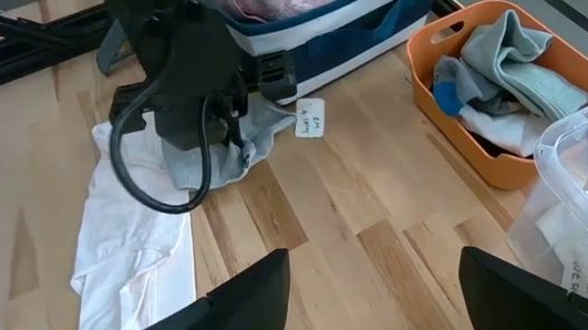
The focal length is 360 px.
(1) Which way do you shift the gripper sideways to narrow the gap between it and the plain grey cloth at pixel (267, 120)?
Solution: Left.
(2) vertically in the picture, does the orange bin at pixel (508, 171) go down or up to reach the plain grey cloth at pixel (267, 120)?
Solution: Up.
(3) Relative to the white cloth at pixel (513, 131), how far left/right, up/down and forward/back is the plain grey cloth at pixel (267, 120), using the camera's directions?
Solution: 10.5 inches left, 1.2 inches up, 3.2 inches forward.
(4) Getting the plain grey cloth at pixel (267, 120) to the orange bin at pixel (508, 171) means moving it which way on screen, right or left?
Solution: Right.
